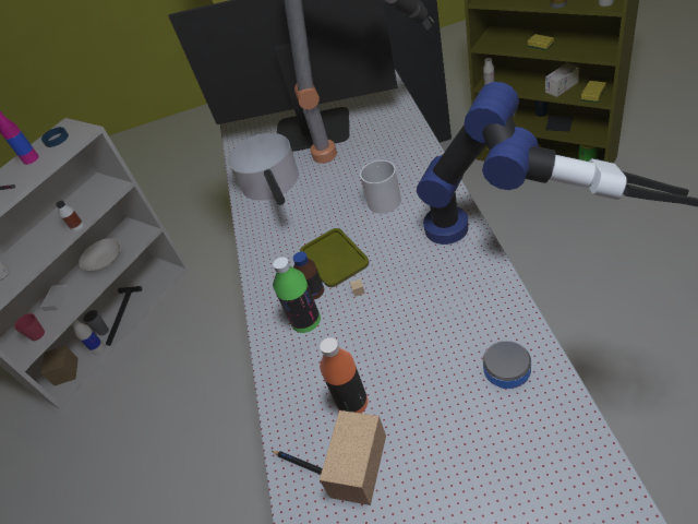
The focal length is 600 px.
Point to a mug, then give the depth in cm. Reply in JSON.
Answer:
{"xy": [384, 191], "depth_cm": 140.5}

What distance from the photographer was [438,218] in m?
1.313

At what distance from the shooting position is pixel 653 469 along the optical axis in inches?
70.65

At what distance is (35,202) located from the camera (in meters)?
2.357

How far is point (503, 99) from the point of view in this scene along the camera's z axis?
1050 millimetres

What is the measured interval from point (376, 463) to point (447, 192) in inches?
21.64

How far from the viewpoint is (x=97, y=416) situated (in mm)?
2368

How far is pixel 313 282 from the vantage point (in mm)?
1278

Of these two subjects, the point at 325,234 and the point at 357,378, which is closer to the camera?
the point at 357,378

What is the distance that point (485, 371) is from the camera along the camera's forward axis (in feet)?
3.534

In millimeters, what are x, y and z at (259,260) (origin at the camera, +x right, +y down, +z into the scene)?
(-217, -4, 1437)

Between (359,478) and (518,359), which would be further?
(518,359)

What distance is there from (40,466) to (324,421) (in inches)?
66.29

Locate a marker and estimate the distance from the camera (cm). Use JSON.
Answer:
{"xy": [298, 462], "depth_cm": 105.3}

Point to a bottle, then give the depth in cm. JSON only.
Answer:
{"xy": [343, 378], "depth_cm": 100.9}

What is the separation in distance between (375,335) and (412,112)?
77.4 centimetres

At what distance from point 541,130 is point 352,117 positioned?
1.234 m

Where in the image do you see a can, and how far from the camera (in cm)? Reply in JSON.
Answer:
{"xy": [507, 365], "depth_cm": 106.6}

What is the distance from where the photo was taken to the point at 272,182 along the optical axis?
145.0cm

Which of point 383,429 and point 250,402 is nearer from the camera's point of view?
point 383,429

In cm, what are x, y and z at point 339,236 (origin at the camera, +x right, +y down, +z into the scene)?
(-2.2, -6.1, 142.9)
